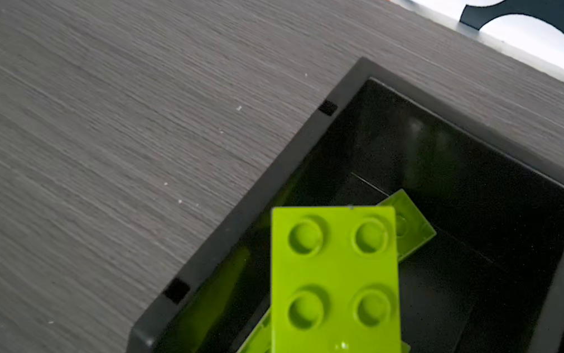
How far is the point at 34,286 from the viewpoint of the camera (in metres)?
0.219

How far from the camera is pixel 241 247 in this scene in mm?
141

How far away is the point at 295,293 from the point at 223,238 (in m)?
0.053

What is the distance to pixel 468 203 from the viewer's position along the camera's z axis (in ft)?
0.600

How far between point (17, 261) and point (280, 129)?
0.162 metres

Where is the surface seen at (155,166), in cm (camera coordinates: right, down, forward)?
(-7.7, -0.5, 25.2)

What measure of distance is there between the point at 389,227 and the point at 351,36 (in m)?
0.241

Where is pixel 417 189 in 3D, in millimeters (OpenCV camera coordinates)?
(77, 7, 203)

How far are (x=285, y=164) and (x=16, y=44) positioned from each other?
0.260 metres

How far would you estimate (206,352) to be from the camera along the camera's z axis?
0.163 m

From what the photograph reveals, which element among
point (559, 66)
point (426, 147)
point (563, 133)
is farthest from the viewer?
point (559, 66)

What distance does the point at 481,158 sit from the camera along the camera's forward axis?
157 mm

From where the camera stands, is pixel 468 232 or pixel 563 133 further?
pixel 563 133

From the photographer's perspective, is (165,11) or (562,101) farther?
(165,11)

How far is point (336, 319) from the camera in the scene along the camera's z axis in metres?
0.089

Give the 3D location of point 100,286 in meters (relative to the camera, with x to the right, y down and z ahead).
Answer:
(-0.095, 0.056, 0.216)

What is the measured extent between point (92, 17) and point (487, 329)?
1.114ft

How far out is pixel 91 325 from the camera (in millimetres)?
207

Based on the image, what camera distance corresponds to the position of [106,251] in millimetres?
226

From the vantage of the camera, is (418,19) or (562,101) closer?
(562,101)

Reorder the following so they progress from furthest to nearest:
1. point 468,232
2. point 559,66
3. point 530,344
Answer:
1. point 559,66
2. point 468,232
3. point 530,344

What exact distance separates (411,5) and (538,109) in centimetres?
15.7

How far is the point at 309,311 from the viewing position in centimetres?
9.0
